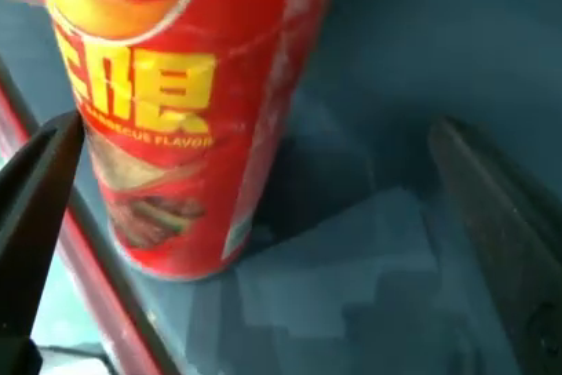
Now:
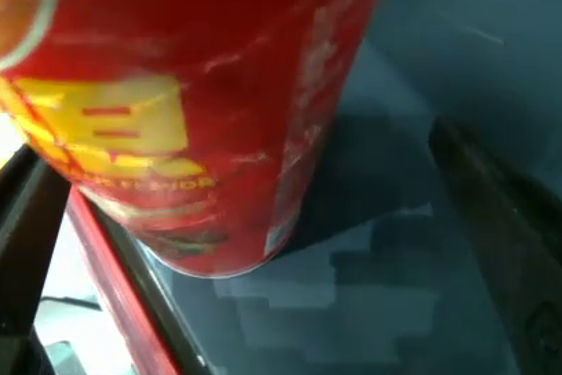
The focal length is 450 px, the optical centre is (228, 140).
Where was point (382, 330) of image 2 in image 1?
[323, 327]
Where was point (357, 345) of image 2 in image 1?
[303, 340]
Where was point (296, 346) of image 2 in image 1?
[252, 343]
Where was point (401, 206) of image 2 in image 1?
[338, 224]
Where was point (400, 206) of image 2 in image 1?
[337, 224]
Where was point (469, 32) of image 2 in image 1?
[394, 82]
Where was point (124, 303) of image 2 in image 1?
[108, 312]
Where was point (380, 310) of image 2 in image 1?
[322, 311]
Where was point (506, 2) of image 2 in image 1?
[424, 56]
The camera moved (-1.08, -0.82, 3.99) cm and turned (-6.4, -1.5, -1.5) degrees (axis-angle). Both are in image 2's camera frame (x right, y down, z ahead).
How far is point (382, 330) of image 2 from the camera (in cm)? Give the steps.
Same point in image 1: (323, 327)
Lens distortion: small
Corrected for the turn = (323, 327) rotated by (6.4, 1.5, 1.5) degrees = (327, 274)
Disparity in y = 274 - 330 = -56 px
Pixels from centre = 274 - 140 = 134 px
Depth = (focal length * move down - pixels from centre * move ahead) / disparity = (450 * (-0.82) - 134 * 3.99) / (-56) = (-369 - 534.66) / (-56) = -903.66 / (-56) = 16.1 cm
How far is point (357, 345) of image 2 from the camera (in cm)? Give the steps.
Same point in image 1: (303, 340)
Lens distortion: small
Corrected for the turn = (303, 340) rotated by (6.4, 1.5, 1.5) degrees = (307, 285)
Disparity in y = 285 - 345 = -60 px
Pixels from centre = 285 - 140 = 145 px
Depth = (focal length * move down - pixels from centre * move ahead) / disparity = (450 * (-0.82) - 145 * 3.99) / (-60) = (-369 - 578.55) / (-60) = -947.55 / (-60) = 15.8 cm
